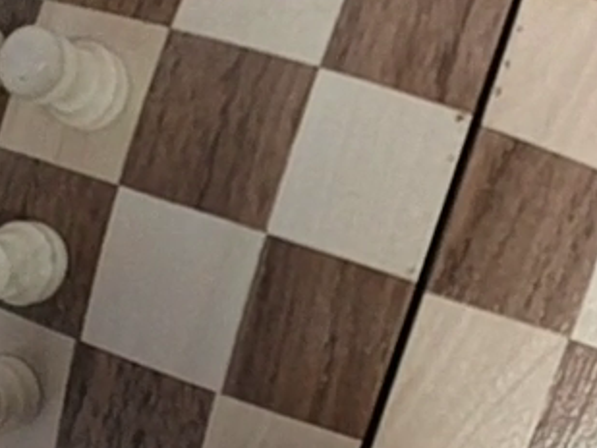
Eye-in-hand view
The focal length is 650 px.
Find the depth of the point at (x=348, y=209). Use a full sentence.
The distance from the camera to the point at (x=348, y=209) comes out to 4.4 inches.

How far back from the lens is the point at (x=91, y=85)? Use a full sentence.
Relative to the camera, the point at (x=91, y=85) sits at a depth of 4.3 inches.

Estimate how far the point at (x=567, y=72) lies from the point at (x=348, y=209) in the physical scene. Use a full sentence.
The 3D distance between the point at (x=348, y=209) and the point at (x=567, y=72) comes to 1.8 inches.

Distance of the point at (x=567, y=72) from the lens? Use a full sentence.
The estimated depth of the point at (x=567, y=72) from the camera is 4.2 inches.

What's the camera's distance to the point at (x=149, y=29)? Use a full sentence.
Along the camera's viewing axis, the point at (x=149, y=29) is 4.7 inches out.

